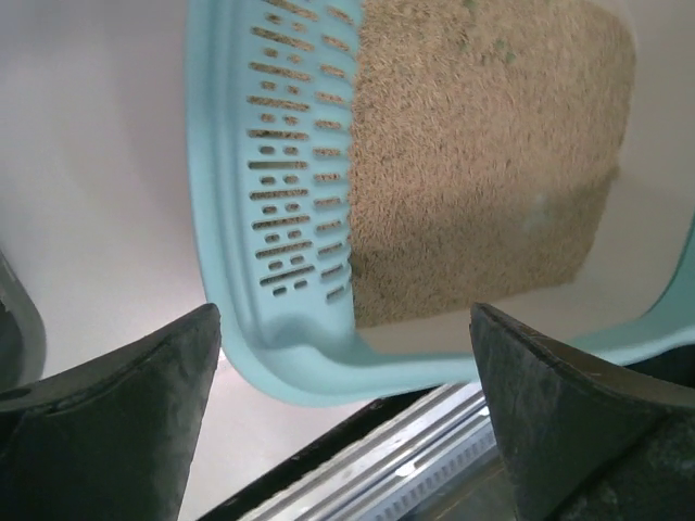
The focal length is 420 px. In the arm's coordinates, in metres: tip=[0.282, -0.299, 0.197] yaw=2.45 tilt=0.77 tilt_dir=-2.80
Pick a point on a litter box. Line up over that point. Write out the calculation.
Litter box: at (274, 250)
Going straight down, the gripper lands at: (280, 266)
Offset right in the picture ≈ -0.002 m
Offset up in the picture ≈ 0.009 m
Picture right, in the arm's axes = (cos(yaw), sin(yaw)) = (cos(2.45), sin(2.45)) = (-0.770, 0.638)
Picture up, in the arm's axes = (-sin(yaw), cos(yaw)) = (-0.638, -0.770)
Move = offset right · picture right + offset up · picture up = -0.002 · (-0.770, 0.638) + 0.009 · (-0.638, -0.770) = (-0.004, -0.008) m
Target = tip + move = (0.282, -0.299) + (-0.004, -0.008) = (0.278, -0.307) m
Distance to move = √((-0.004)² + (-0.008)²) = 0.009 m
Lined up to begin with (within 0.02 m)? 0.009 < 0.02, so yes
